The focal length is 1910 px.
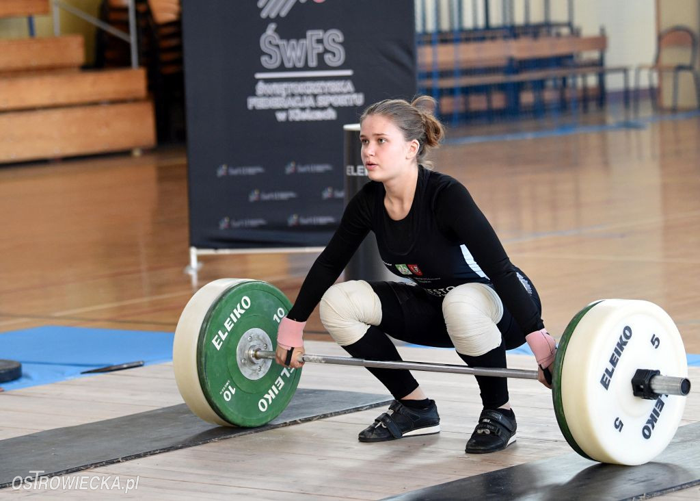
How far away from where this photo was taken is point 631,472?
4.02 m

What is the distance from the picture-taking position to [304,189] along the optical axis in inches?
338

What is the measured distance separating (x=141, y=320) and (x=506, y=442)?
126 inches

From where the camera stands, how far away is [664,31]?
79.8 ft

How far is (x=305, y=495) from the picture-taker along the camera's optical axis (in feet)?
13.0

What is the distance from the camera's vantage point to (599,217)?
1078cm

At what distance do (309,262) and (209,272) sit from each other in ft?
1.80

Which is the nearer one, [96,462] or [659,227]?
[96,462]

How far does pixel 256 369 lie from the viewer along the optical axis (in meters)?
4.82

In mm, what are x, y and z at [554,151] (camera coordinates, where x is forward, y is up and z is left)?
(17306, 893, -1851)

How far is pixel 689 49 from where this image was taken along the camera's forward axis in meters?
23.9

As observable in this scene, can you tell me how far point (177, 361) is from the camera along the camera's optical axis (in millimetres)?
4686

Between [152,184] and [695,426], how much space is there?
35.8ft

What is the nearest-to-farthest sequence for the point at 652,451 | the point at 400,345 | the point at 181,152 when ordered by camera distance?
the point at 652,451
the point at 400,345
the point at 181,152

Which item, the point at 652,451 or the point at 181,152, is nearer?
the point at 652,451

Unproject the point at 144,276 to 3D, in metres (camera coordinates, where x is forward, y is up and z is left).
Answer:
(8.94, -0.12, 0.96)

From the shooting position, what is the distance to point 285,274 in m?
8.76

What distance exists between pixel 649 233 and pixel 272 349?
5166mm

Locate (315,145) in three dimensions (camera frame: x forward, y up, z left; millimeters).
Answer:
(8532, 468, 154)

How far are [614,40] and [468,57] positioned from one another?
457 cm

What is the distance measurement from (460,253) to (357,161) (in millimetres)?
2452

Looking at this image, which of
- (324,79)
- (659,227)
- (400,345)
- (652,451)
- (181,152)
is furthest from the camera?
(181,152)

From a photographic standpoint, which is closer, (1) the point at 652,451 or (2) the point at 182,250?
(1) the point at 652,451
